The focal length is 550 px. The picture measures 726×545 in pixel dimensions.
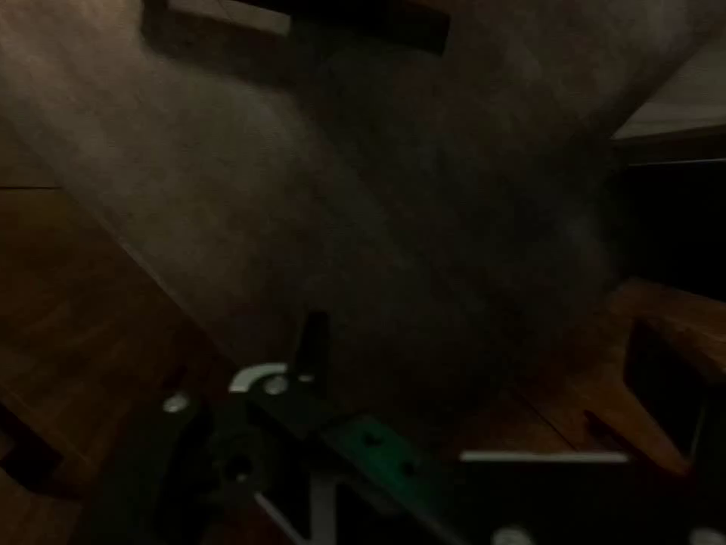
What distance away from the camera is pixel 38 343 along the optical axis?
0.605 meters

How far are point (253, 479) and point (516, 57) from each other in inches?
48.85

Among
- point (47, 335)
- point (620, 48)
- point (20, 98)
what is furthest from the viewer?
point (620, 48)

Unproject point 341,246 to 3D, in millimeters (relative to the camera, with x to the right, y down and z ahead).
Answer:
(-46, -57, 1214)

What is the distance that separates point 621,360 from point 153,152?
1.002 meters

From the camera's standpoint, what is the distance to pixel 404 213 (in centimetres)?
122.1

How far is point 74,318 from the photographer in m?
0.708

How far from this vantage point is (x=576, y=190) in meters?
1.260

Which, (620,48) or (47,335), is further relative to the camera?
(620,48)

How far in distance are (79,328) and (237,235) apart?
50.8 centimetres

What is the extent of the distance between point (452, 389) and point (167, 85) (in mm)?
908

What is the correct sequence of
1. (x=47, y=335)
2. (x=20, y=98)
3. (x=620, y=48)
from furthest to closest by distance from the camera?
(x=620, y=48) > (x=20, y=98) > (x=47, y=335)

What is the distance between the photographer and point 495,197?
1240mm

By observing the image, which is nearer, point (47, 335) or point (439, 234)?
point (47, 335)

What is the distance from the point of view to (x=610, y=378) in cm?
100.6

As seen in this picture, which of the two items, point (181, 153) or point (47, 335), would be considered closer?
point (47, 335)

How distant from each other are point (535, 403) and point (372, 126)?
670 mm

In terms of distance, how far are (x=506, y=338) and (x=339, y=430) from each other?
126.0cm

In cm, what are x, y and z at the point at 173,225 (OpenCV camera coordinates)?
(-39.3, -9.8, 116.0)

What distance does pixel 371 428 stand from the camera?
9.4cm

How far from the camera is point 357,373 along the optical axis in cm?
126.6

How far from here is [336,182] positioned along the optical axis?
3.915 feet

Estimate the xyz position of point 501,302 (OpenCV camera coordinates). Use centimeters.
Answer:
(32.1, 7.0, 128.2)
